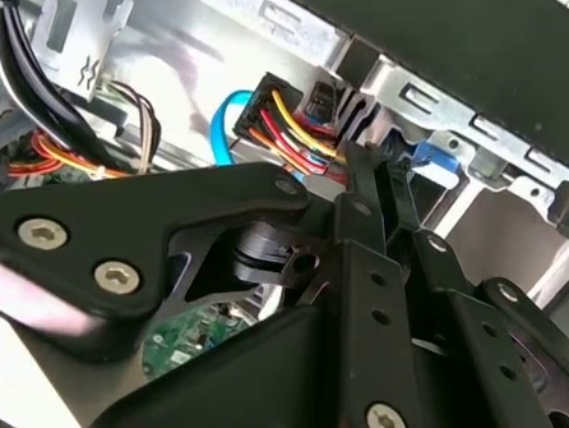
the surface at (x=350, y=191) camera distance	12.9 centimetres
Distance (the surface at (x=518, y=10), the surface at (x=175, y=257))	11.1 centimetres
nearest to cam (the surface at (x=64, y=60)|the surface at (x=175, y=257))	the surface at (x=175, y=257)
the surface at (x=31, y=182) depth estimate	33.7 centimetres
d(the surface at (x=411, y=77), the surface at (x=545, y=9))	4.0 centimetres
